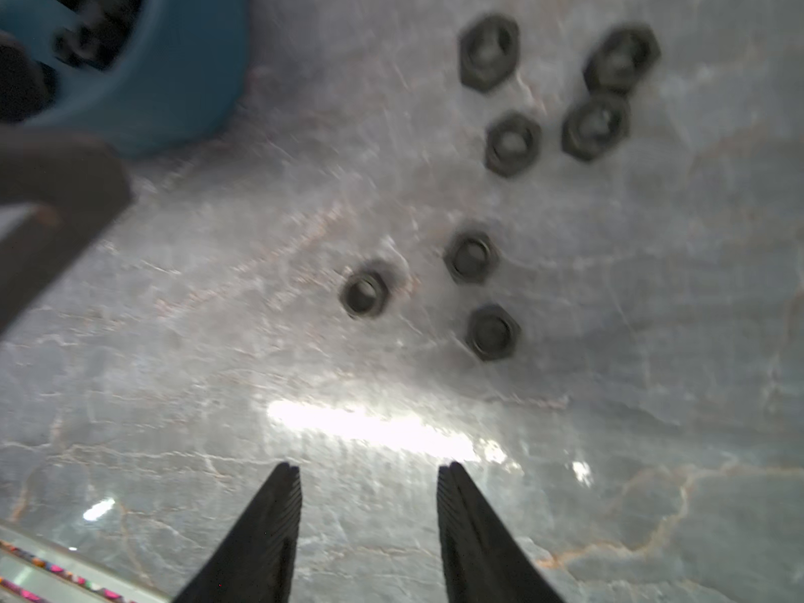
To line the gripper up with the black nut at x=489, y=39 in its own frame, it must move 0.113 m up.
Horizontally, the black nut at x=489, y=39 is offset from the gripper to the right.
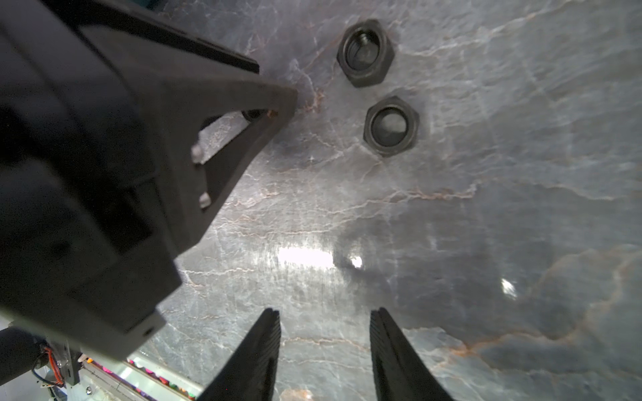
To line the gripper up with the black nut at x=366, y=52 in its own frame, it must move 0.096 m up.
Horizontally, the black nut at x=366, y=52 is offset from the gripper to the right.
